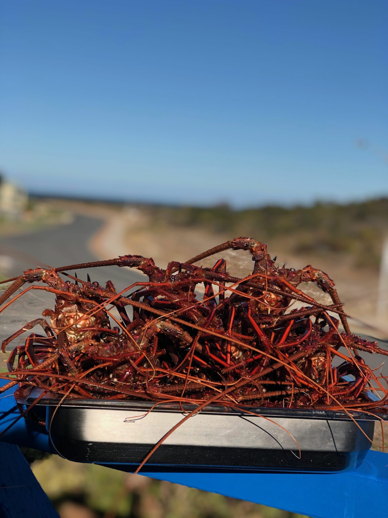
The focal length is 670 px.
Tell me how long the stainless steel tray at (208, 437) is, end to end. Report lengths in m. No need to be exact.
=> 0.37 meters
